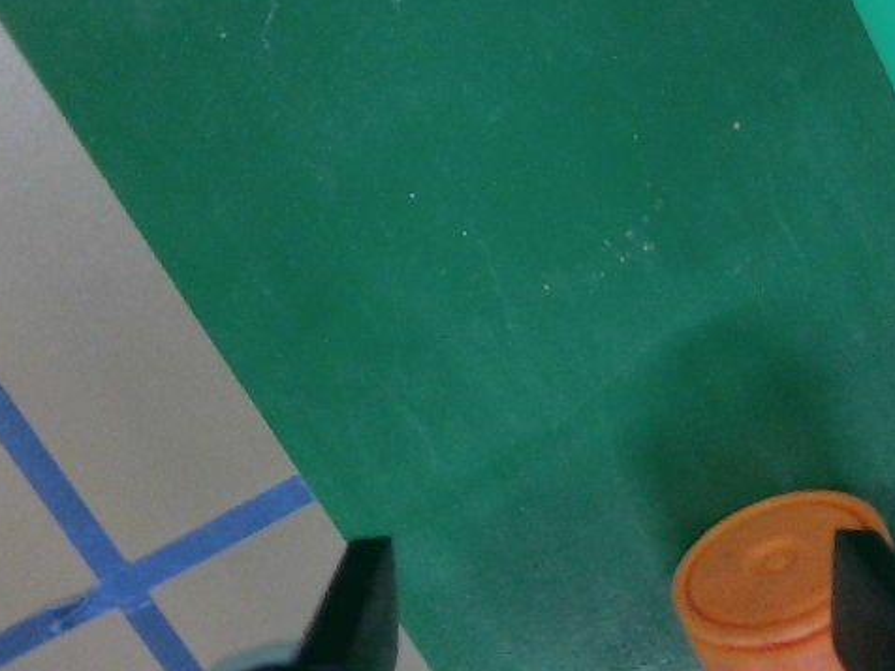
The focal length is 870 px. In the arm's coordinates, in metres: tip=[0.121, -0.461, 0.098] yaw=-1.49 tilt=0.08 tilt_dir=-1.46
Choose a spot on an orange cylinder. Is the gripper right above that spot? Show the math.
Orange cylinder: at (756, 579)
Going straight down, the gripper lands at: (585, 491)
Error right in the image ≈ 0.032 m
Error up in the image ≈ -0.013 m
Image right, in the arm's axes = (cos(yaw), sin(yaw)) = (cos(-1.49), sin(-1.49)) = (0.081, -0.997)
Image up, in the arm's axes = (-sin(yaw), cos(yaw)) = (0.997, 0.081)
Move = error right × image right + error up × image up = 0.032 × (0.081, -0.997) + (-0.013) × (0.997, 0.081) = (-0.010, -0.033) m
Goal = tip + move = (0.121, -0.461) + (-0.010, -0.033) = (0.111, -0.494) m
Distance to move = √((-0.010)² + (-0.033)²) = 0.034 m
Lined up (within 0.02 m)? 0.034 ≥ 0.02, so no
